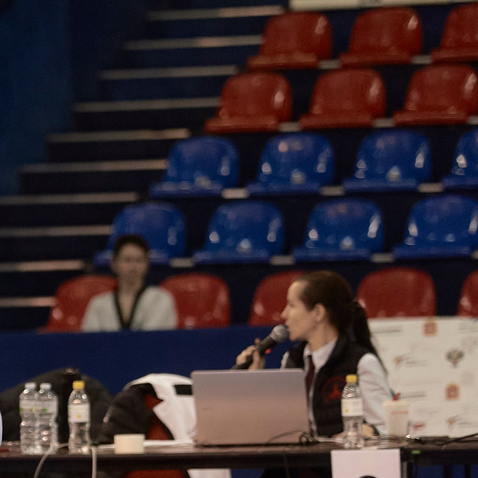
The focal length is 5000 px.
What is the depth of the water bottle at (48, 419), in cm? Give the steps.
Edge pixels: (49, 382), (48, 452)
Real span ~ 21.8 cm
Span in the image = sqrt((49 - 48)**2 + (452 - 382)**2) = 70 px
Distance from the camera = focal length * real span / span in the image = 5000 * 21.8 / 70 = 1557.1 cm
